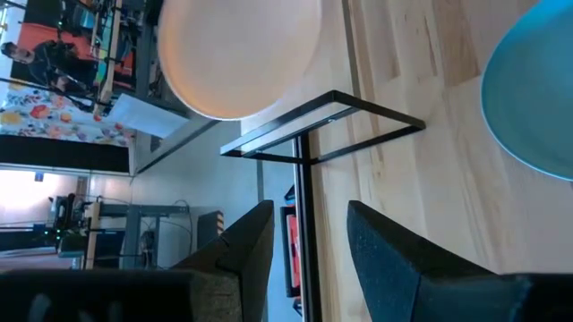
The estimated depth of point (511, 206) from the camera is 0.29 metres.
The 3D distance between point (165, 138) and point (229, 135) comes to 1.78 metres.
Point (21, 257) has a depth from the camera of 3.23 metres.
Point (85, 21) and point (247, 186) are 2.62 metres apart.
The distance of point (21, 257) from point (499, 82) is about 4.50 metres.
